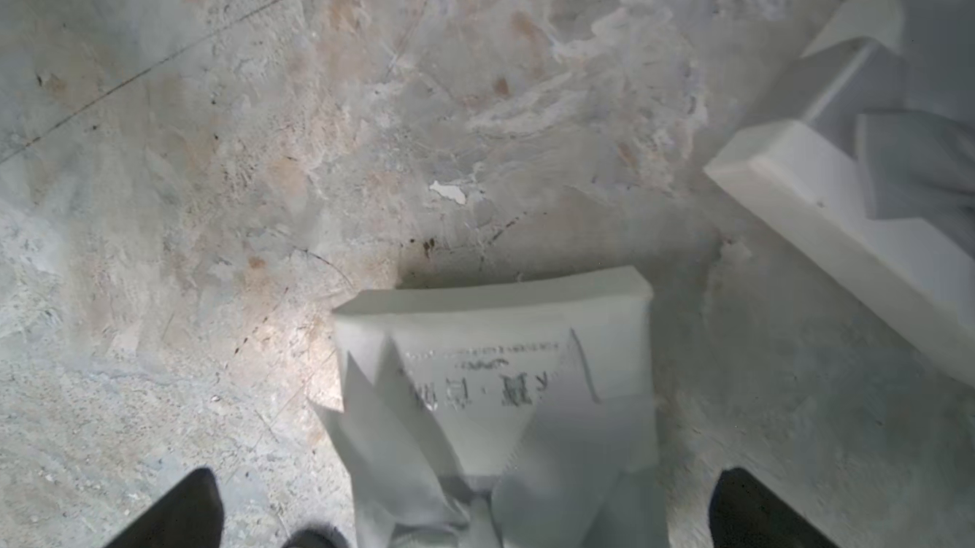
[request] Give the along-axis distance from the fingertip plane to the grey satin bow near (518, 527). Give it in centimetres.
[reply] approximately 0.6 centimetres
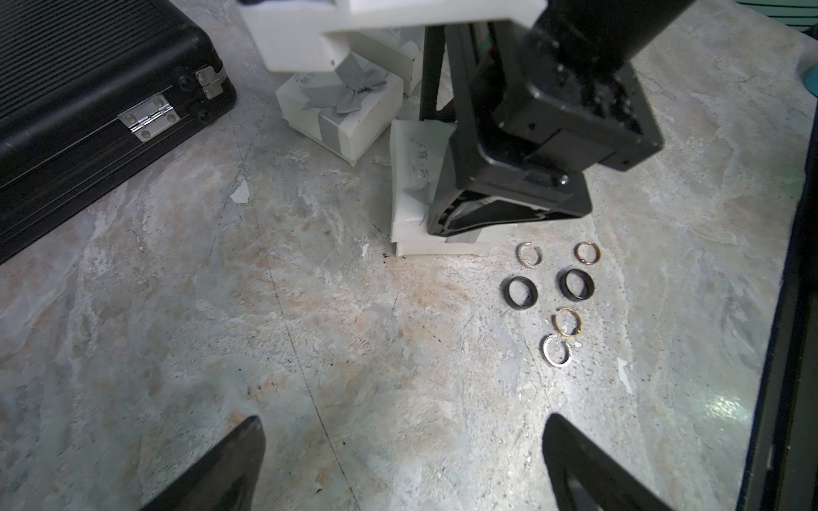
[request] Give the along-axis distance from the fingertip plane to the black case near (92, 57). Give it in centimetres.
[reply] approximately 17.3 centimetres
